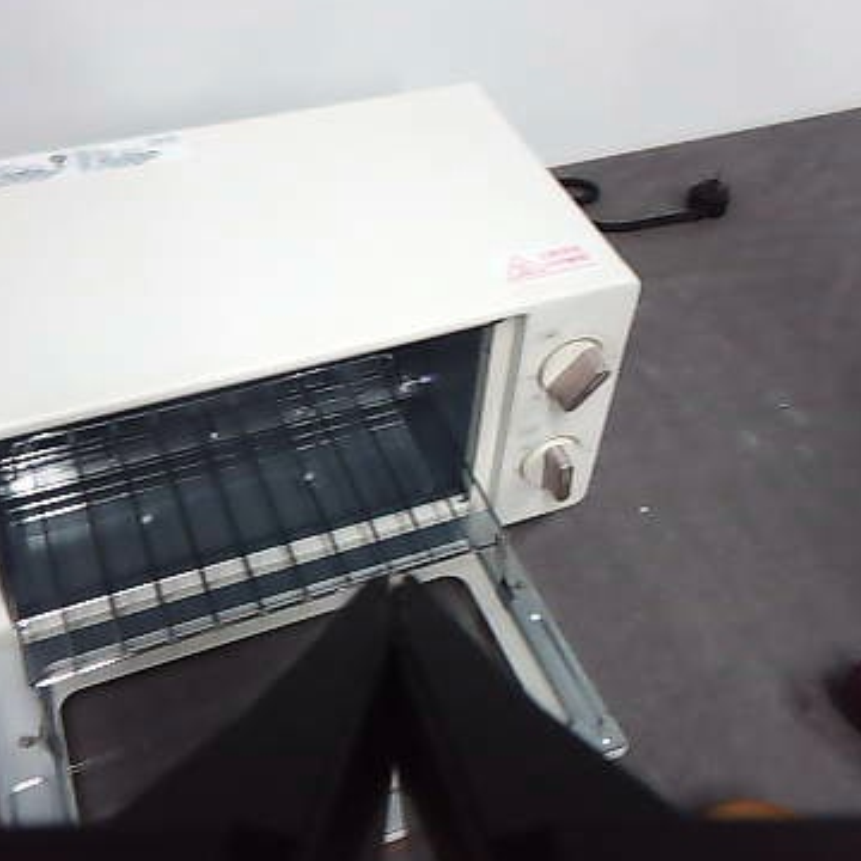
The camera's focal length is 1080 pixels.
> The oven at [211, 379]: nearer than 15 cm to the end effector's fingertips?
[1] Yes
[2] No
2
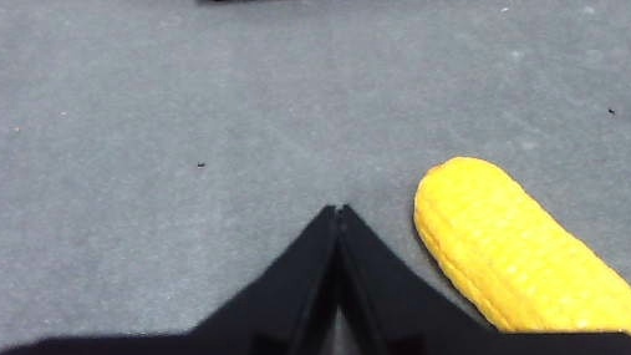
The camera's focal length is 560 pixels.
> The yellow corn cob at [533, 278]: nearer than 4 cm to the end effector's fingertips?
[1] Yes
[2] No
2
